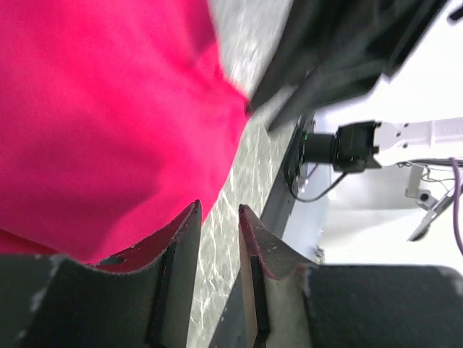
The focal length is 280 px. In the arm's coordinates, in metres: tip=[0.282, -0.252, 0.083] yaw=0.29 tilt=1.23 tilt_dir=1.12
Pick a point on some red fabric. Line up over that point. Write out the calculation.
Red fabric: at (123, 117)
Where the gripper would land: (123, 196)
Gap right in the picture ≈ -0.002 m
Gap up in the picture ≈ 0.050 m
Picture right, in the arm's axes = (cos(yaw), sin(yaw)) = (cos(0.29), sin(0.29)) = (0.958, 0.286)
Picture up, in the arm's axes = (-sin(yaw), cos(yaw)) = (-0.286, 0.958)
Move = gap right × picture right + gap up × picture up = -0.002 × (0.958, 0.286) + 0.050 × (-0.286, 0.958) = (-0.016, 0.047) m
Target = tip + move = (0.282, -0.252) + (-0.016, 0.047) = (0.266, -0.205) m
Length of the move = √((-0.016)² + 0.047²) = 0.050 m
Lined up to begin with (within 0.02 m)? 0.050 ≥ 0.02, so no
